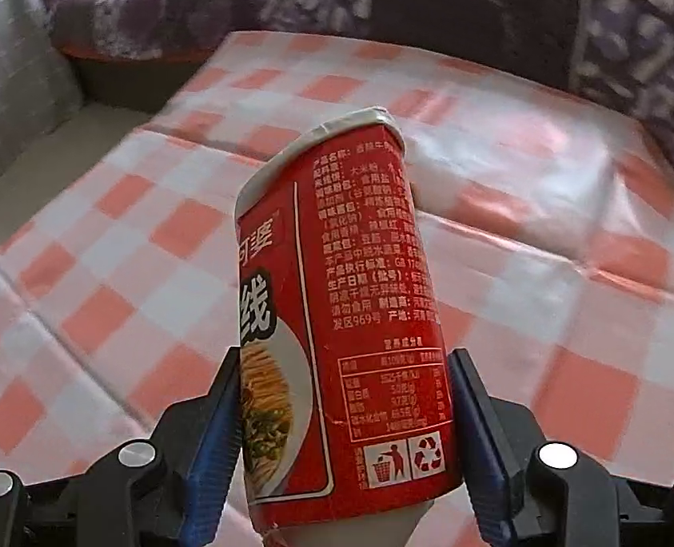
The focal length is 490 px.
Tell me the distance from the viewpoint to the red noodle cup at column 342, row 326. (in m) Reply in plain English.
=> From the lens, the red noodle cup at column 342, row 326 is about 0.095 m away.
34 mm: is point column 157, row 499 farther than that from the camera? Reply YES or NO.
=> YES
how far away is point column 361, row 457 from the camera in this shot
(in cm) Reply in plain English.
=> Looking through the camera, point column 361, row 457 is about 8.7 cm away.
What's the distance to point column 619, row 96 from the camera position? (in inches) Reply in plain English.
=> Measured from the camera, point column 619, row 96 is 17.0 in away.
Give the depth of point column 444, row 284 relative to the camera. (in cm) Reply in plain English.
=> Seen from the camera, point column 444, row 284 lies at a depth of 32.3 cm.
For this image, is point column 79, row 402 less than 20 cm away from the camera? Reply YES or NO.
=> NO
